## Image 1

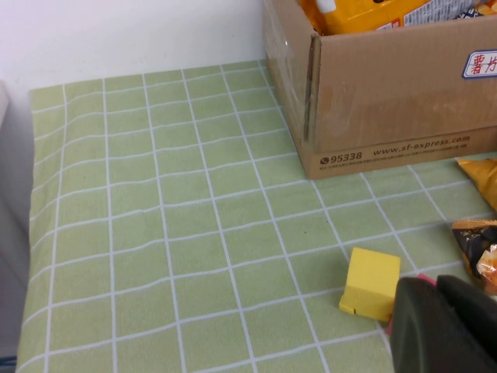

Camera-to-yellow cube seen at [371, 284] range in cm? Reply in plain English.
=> That's 35.1cm.
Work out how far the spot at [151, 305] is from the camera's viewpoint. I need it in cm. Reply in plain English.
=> Estimated at 38.6cm.
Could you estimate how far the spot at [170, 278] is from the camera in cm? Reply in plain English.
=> Roughly 40.3cm.
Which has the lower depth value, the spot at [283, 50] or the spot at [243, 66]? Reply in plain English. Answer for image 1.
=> The spot at [283, 50], I think.
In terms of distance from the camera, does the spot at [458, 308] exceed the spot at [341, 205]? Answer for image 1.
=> no
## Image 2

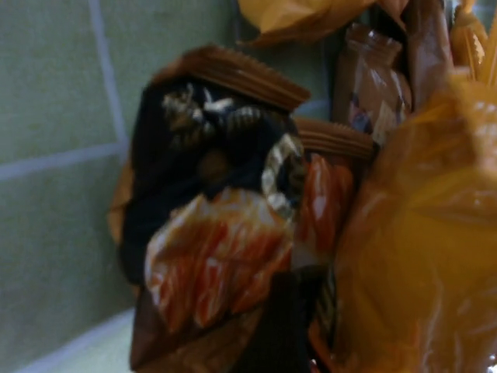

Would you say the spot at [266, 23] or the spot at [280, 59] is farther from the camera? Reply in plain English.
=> The spot at [280, 59] is the farther one.
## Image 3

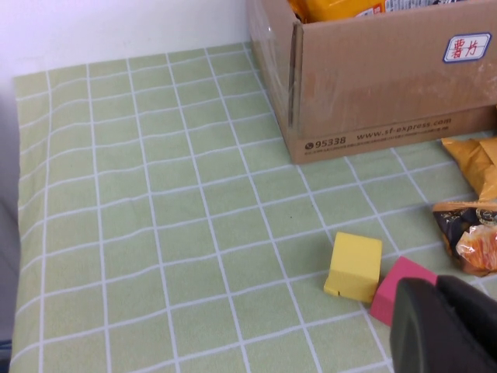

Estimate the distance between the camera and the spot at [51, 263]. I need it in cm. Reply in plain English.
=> Around 41.8cm.
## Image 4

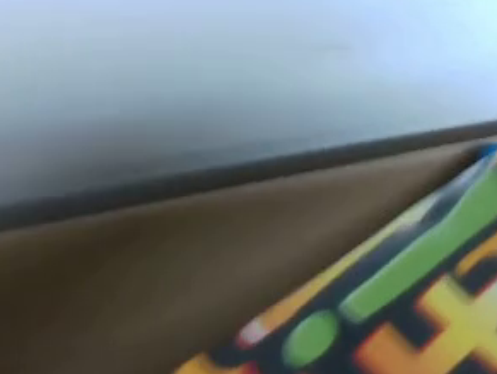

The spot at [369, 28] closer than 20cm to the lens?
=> no
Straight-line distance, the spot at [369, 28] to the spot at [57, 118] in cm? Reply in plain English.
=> Estimated: 9.3cm.
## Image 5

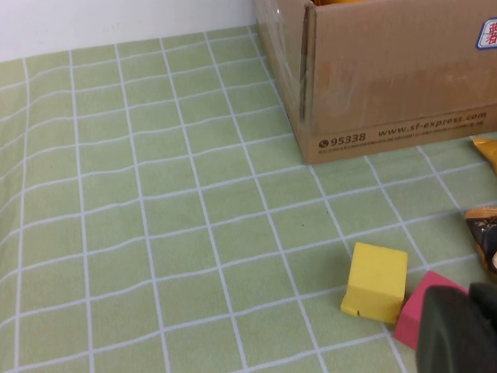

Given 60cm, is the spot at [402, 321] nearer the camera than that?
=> yes
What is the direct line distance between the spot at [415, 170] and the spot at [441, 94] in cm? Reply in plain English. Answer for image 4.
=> 3.2cm or so.
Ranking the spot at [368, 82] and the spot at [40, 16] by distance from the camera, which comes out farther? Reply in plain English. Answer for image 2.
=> the spot at [368, 82]
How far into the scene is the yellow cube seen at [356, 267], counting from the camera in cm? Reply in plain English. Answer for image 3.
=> Maybe 36.3cm.
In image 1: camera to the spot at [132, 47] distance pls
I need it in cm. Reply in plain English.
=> Depth: 59.8cm.
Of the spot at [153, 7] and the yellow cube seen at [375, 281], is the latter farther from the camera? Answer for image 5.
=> no
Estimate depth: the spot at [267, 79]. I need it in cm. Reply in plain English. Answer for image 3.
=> That's 53.8cm.
